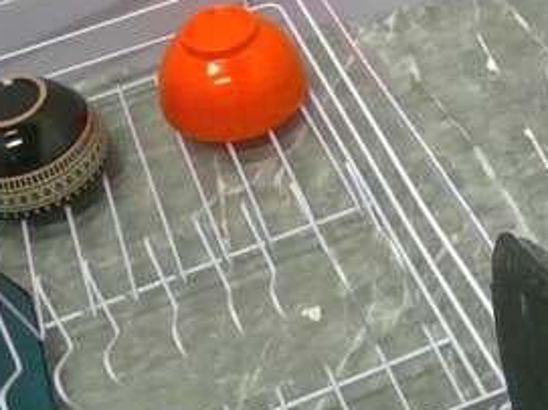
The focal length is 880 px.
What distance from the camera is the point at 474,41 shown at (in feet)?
2.24

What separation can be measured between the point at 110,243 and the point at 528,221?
0.918 feet

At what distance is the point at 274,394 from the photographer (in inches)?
20.28

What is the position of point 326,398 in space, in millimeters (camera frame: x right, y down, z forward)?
(30, 111, 509)

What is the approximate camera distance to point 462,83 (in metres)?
0.66

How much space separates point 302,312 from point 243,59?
0.18 meters

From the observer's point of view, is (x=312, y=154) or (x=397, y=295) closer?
(x=397, y=295)

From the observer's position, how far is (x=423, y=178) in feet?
1.98

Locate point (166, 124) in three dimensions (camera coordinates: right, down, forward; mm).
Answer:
(-81, -62, 665)

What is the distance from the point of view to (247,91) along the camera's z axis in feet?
1.95

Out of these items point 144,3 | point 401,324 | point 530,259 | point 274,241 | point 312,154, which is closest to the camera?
point 530,259

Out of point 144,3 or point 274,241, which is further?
point 144,3

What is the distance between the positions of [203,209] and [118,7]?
0.602 ft

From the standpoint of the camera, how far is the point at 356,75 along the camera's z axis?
2.225 feet

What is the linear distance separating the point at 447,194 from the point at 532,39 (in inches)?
6.73

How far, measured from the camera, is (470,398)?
49.9 cm

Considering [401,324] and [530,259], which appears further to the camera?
[401,324]

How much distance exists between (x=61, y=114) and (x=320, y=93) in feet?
0.65

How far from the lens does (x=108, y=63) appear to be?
2.298 ft

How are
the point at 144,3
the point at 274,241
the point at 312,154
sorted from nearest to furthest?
the point at 274,241 → the point at 312,154 → the point at 144,3

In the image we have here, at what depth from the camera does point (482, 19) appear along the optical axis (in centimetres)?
69.7

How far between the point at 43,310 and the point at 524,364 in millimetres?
484

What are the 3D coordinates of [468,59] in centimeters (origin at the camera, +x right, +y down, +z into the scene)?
(15.1, -11.3, 67.1)
